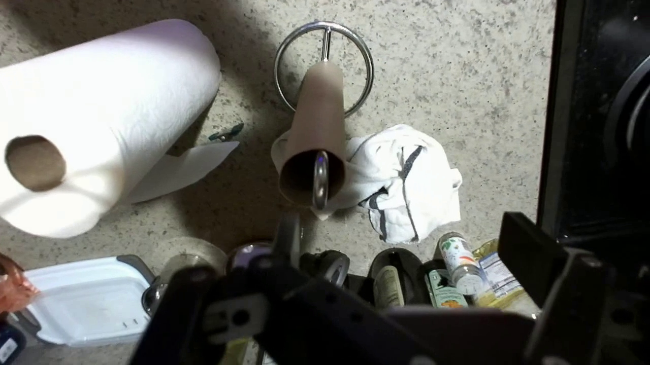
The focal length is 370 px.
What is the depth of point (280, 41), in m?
0.487
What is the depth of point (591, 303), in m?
0.089
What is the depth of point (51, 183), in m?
0.269
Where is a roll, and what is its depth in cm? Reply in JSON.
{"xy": [102, 100], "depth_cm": 25.8}
